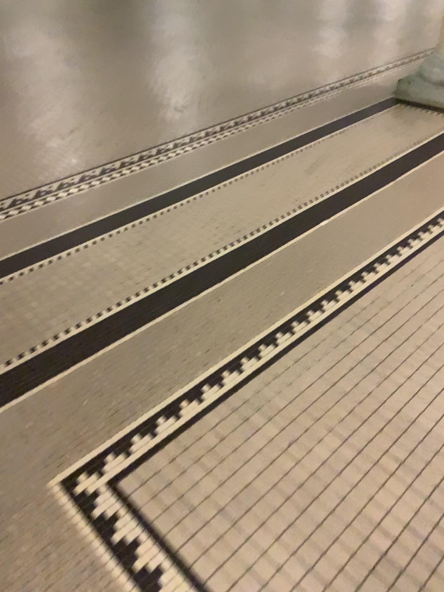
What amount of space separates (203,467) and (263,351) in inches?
17.1

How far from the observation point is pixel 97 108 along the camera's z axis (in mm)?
3572

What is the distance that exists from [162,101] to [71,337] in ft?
8.50

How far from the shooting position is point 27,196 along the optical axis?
2.45 m

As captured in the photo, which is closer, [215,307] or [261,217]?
[215,307]

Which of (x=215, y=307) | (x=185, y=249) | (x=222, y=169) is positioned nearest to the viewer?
(x=215, y=307)

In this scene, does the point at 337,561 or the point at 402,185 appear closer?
the point at 337,561

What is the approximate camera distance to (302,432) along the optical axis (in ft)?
4.20

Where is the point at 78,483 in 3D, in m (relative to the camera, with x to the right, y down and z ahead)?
(-0.34, 0.47, 1.18)

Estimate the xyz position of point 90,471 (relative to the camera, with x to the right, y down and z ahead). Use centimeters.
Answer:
(-32, 45, 121)

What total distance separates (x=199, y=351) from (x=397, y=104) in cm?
279

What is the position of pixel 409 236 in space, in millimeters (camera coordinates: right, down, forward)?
(778, -222, 2031)

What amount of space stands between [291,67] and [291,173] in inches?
85.1

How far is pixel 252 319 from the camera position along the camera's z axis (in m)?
1.65

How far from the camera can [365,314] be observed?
1.65 m

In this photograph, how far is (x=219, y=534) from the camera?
1.08m

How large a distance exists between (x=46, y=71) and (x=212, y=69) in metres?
1.52

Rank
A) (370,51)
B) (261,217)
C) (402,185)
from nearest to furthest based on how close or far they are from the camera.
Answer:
(261,217)
(402,185)
(370,51)

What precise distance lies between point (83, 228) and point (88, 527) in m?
1.37

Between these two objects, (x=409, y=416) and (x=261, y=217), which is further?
(x=261, y=217)

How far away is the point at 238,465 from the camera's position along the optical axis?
3.97 feet

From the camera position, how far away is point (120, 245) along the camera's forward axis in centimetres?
204

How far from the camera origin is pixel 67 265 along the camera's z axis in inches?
75.9
